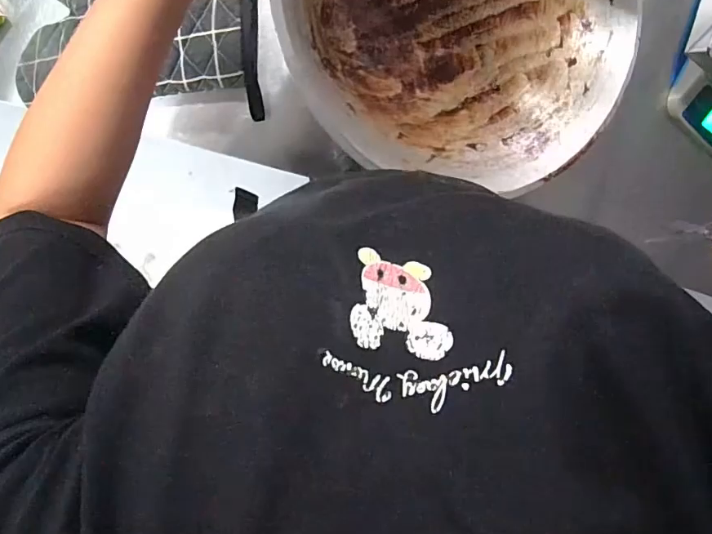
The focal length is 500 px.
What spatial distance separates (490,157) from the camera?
0.444 m

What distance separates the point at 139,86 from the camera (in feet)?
0.842

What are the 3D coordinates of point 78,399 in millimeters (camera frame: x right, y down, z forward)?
(-104, 51, 163)

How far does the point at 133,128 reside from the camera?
0.915 ft

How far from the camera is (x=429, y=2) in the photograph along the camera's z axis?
0.419m

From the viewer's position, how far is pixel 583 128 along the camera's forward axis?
0.446 metres

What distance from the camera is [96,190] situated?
0.911ft

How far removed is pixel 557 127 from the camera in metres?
0.454

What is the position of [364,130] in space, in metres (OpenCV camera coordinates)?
(0.006, -0.106, 0.379)

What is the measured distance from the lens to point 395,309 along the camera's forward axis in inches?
8.13

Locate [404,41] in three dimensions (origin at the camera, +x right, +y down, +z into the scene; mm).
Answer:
(44, -207, 426)

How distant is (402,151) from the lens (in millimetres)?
402
